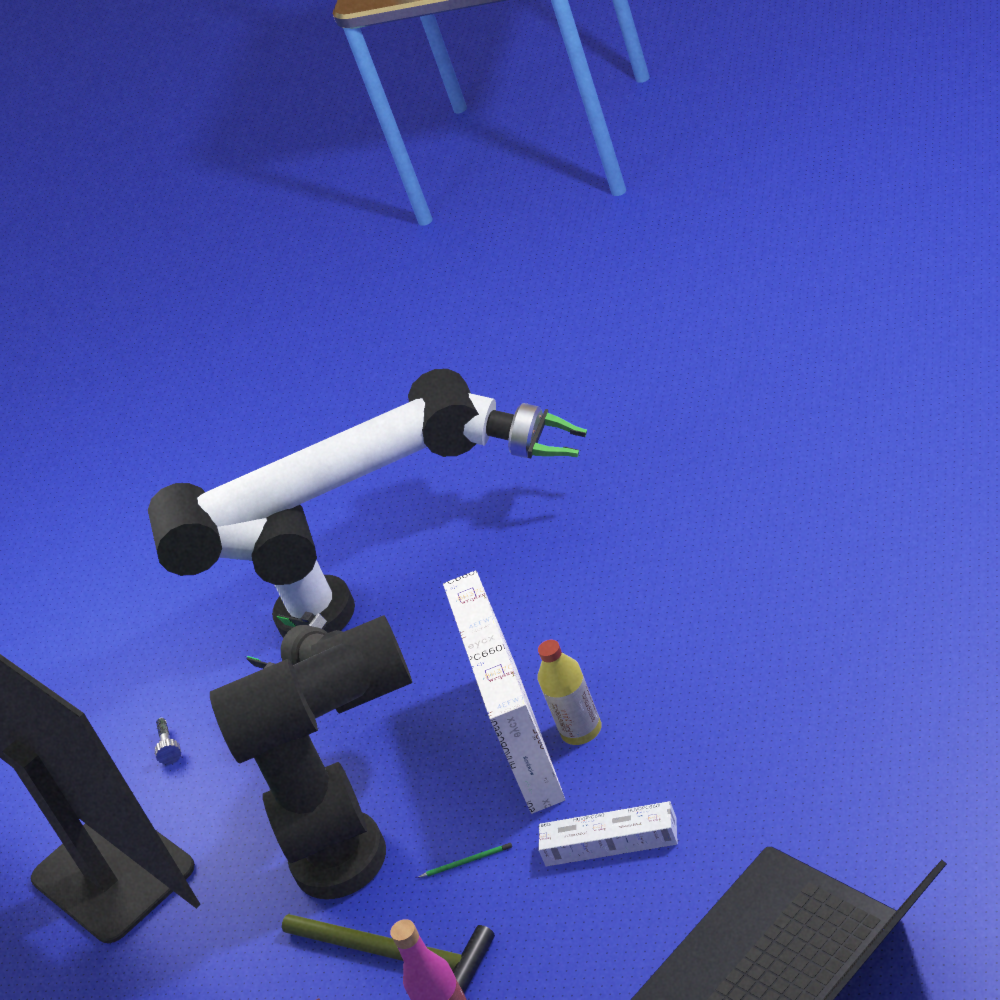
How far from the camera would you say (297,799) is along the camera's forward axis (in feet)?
9.50

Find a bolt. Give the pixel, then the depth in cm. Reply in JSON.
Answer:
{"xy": [166, 745], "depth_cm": 324.5}

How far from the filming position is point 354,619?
3.39m

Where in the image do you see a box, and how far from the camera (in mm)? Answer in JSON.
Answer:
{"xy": [503, 692], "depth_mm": 2893}

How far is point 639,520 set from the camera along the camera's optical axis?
3.36 meters

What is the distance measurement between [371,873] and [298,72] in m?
2.30

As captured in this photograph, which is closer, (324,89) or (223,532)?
(223,532)

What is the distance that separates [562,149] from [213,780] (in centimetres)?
156.5

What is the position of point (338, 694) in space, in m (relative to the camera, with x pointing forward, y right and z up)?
(2.932, -0.214, -0.258)

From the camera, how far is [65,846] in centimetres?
308.9

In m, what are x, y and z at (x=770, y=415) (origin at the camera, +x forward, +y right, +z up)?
(3.457, 0.423, 0.132)

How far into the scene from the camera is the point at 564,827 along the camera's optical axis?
2.90 m

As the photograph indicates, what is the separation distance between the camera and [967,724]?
2.88 meters

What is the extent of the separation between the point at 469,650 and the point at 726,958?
1.803ft

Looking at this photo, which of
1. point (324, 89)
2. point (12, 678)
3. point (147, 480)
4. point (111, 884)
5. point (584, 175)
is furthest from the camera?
point (324, 89)

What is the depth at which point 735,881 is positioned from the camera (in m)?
2.79

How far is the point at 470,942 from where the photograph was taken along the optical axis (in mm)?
2820

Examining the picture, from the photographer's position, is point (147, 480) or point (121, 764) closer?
point (121, 764)

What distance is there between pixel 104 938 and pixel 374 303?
1.41m
